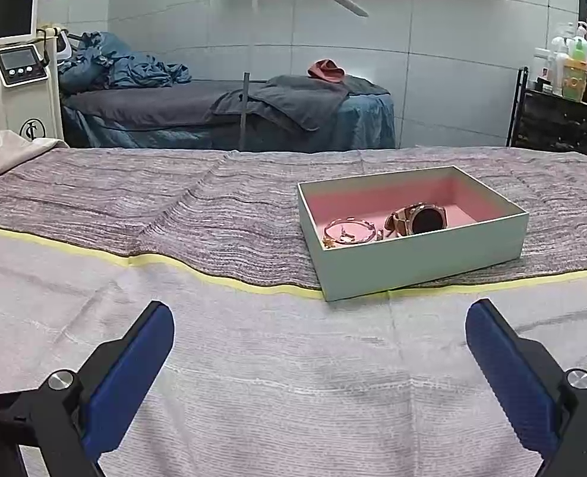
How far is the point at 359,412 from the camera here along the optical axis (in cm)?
18.7

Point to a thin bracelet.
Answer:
(347, 230)

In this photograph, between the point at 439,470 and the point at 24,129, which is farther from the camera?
the point at 24,129

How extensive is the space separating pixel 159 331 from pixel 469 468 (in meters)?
0.159

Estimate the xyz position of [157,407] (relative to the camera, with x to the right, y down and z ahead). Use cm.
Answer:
(-7.9, 9.9, 18.5)

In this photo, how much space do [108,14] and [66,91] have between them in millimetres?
1185

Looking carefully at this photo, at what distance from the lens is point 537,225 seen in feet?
1.162

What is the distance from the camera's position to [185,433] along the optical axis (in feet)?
0.572

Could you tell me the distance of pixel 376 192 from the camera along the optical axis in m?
0.411

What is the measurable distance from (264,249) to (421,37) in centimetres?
139.2

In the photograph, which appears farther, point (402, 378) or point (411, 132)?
point (411, 132)

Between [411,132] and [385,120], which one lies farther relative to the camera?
[411,132]

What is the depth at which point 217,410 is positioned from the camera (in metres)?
0.192

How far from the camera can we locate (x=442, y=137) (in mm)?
1456

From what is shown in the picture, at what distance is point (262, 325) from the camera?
0.854ft

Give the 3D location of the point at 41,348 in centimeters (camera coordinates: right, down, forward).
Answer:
(-18.1, 8.4, 21.0)

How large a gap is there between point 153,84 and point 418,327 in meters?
1.809

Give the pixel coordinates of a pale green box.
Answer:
(429, 251)

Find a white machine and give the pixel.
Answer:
(13, 76)

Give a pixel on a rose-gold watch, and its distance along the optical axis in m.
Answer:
[418, 220], 0.346 m

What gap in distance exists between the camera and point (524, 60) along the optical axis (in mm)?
1124
